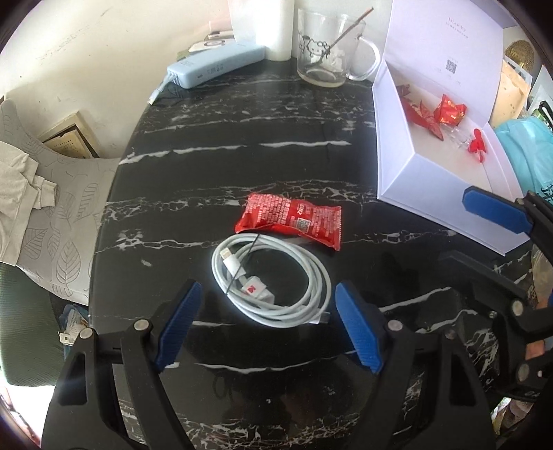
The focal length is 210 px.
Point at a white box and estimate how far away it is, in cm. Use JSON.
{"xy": [425, 174], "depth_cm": 12.4}
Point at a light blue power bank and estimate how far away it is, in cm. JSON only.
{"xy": [193, 71], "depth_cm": 22.0}
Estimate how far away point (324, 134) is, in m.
0.199
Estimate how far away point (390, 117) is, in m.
0.166
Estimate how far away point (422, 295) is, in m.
0.131
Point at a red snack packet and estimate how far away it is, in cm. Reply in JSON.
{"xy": [268, 211], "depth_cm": 14.6}
